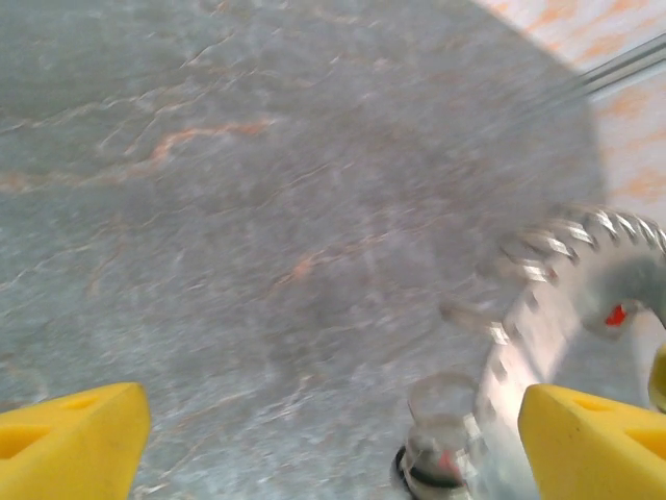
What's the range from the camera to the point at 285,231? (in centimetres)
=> 27.7
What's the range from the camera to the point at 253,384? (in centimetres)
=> 24.4
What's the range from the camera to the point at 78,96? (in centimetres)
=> 21.7
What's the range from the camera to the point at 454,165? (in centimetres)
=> 40.3
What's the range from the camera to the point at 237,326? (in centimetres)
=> 24.5
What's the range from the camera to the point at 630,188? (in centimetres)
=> 66.2
